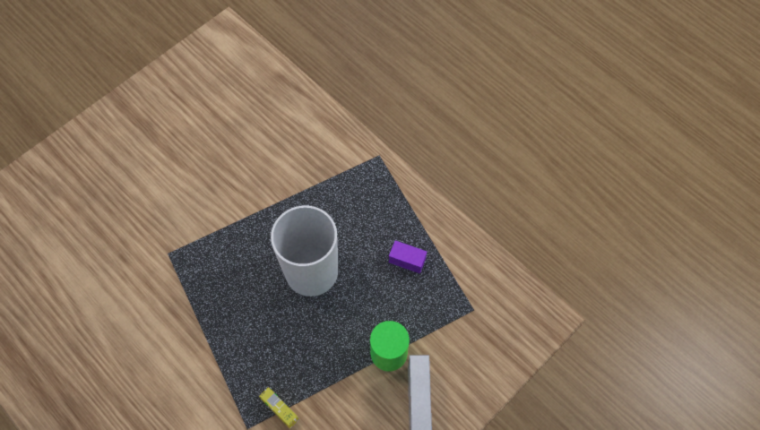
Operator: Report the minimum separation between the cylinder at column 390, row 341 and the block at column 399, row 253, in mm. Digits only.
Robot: 93
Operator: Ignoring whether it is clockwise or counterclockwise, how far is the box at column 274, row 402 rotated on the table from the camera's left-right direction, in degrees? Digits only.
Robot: 43
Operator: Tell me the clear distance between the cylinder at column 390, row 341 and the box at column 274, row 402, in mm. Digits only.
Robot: 115
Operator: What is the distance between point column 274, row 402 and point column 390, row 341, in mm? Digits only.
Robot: 160
